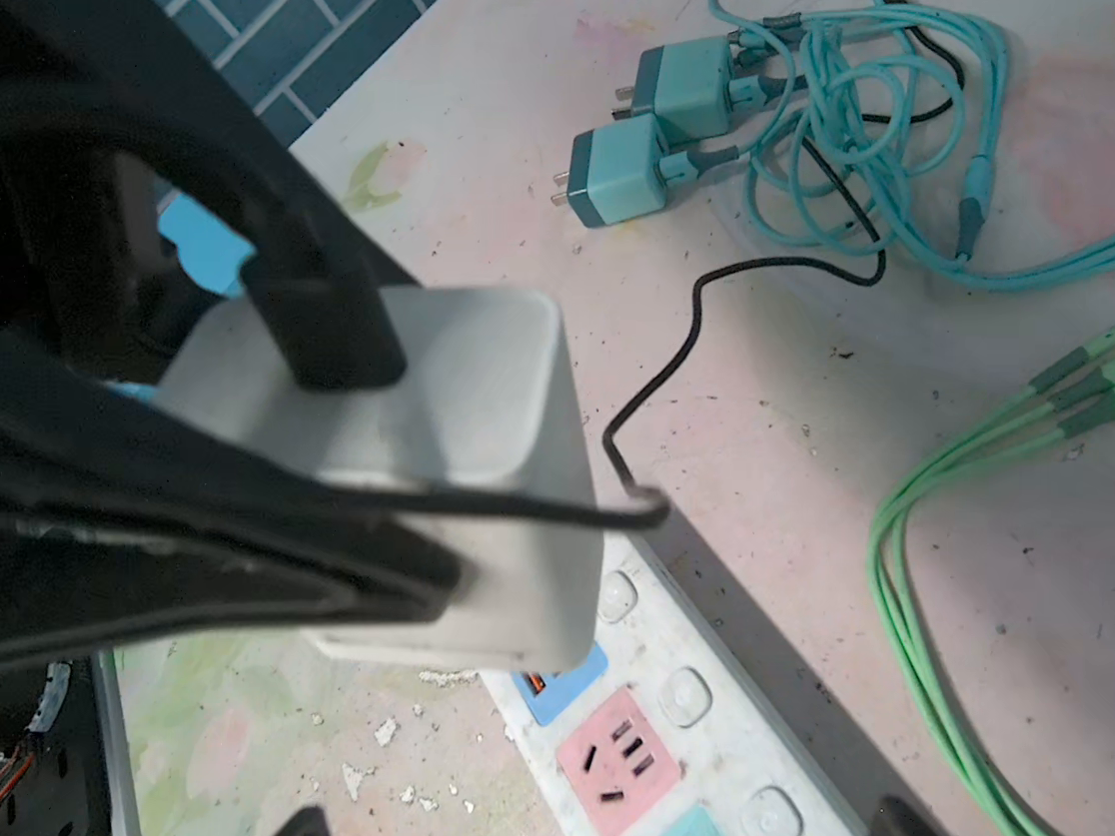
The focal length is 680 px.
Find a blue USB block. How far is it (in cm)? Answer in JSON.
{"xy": [548, 695], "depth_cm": 24.5}
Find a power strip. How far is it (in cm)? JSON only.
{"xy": [787, 829], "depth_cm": 19.9}
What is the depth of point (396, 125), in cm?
46.7
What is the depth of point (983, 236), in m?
0.27
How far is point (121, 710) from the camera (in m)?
0.38
